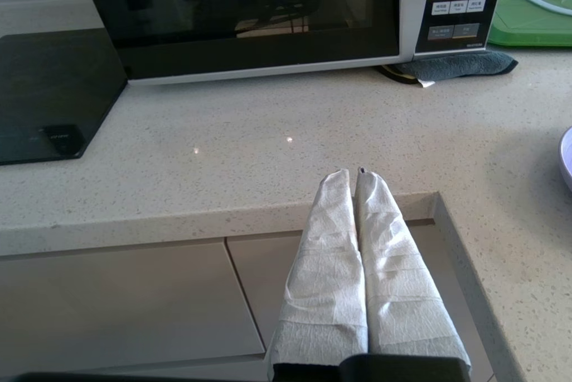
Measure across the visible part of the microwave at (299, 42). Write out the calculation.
Physical size ~ 48.3 cm
Edges: (111, 42), (486, 42)
Size in pixels = 486 - 111 = 375 px
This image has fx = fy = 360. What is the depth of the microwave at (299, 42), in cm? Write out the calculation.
Depth = focal length * physical size / size in pixels = 360 * 48.3 / 375 = 46.4 cm
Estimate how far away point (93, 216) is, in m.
0.351
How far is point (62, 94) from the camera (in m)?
0.519
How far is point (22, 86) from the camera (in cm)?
54.0
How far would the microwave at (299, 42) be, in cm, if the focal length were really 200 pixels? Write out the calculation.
Depth = focal length * physical size / size in pixels = 200 * 48.3 / 375 = 25.8 cm
